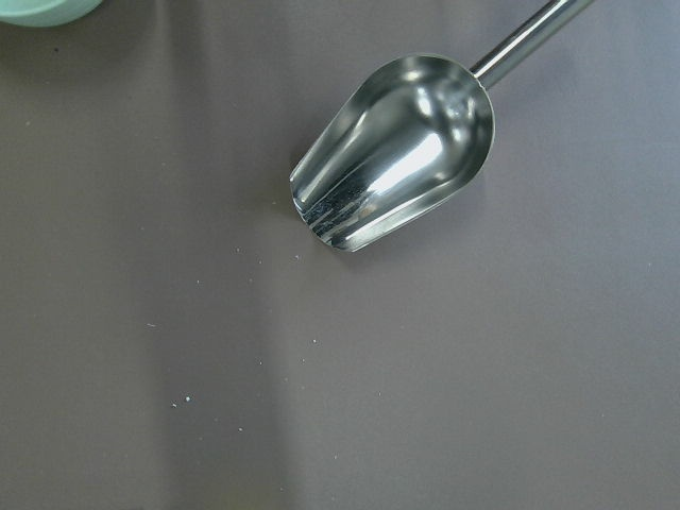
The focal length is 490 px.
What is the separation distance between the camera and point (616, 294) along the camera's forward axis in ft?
1.178

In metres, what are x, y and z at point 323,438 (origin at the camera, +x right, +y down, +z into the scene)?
(-0.013, 0.136, 0.361)

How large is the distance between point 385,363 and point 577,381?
0.141 m

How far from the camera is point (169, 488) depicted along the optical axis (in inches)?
14.26

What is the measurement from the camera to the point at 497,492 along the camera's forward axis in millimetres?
360

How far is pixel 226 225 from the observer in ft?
1.184

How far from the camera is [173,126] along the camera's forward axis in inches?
14.21

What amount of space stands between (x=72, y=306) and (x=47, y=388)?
0.064 m

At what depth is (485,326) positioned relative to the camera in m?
0.360

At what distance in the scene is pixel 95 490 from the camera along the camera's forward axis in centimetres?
36.3

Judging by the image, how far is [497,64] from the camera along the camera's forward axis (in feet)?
1.034

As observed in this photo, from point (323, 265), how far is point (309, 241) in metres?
0.020

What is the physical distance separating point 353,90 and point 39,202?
0.245 m

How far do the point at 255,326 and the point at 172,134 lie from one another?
15.4cm

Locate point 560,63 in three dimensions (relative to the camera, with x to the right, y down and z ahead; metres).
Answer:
(0.160, -0.139, 0.359)

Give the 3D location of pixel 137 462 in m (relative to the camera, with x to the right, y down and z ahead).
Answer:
(-0.150, 0.155, 0.362)

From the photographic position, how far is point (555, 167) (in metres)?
0.359

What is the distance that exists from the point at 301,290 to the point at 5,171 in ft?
0.773
